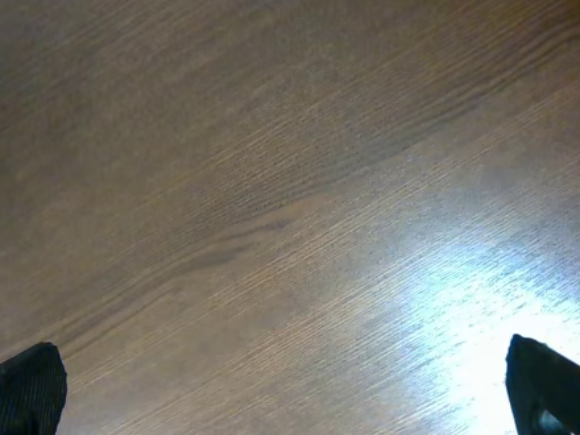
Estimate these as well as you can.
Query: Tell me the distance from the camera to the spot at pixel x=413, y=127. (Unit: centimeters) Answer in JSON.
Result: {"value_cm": 32.7}
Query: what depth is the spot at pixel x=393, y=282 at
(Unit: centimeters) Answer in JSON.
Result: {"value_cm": 33.4}
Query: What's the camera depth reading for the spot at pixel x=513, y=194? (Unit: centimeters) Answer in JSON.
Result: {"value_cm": 33.6}
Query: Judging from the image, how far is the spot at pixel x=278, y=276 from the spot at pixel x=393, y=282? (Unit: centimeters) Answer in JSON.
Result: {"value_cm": 8.8}
